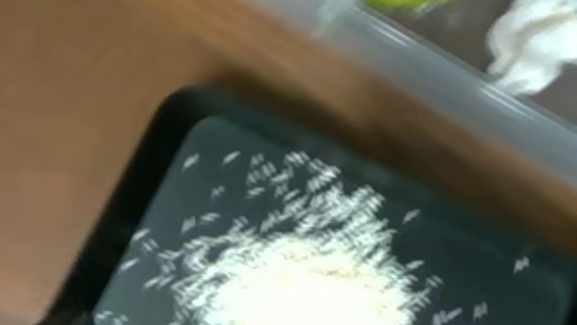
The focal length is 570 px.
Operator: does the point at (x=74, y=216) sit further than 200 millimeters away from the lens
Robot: Yes
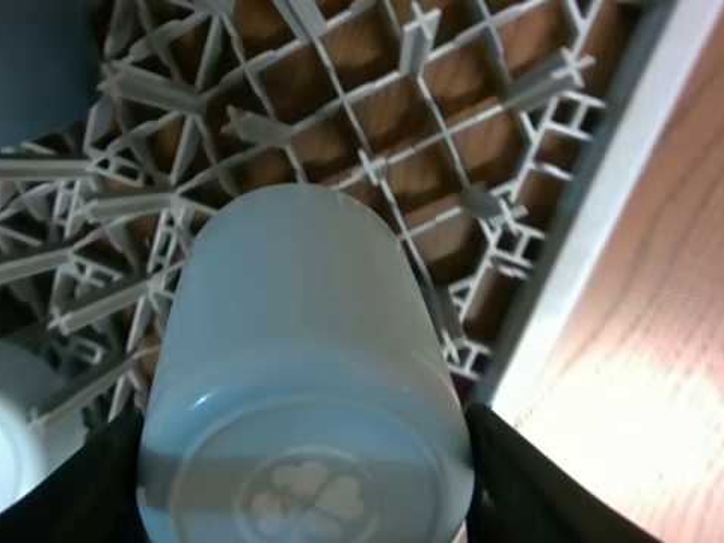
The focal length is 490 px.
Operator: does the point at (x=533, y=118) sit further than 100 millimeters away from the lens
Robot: Yes
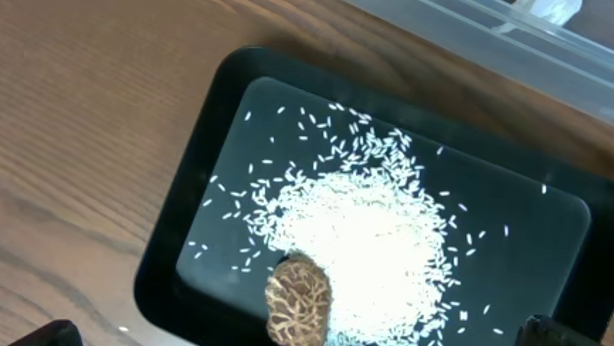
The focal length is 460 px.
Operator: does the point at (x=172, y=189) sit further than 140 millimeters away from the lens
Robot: Yes
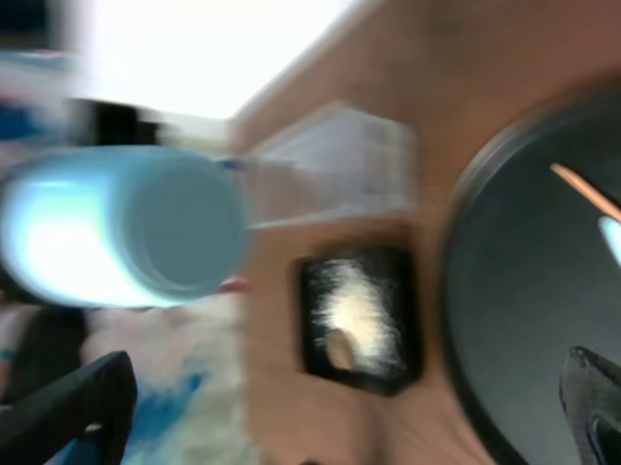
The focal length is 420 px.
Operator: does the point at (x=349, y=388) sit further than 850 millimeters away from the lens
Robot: No
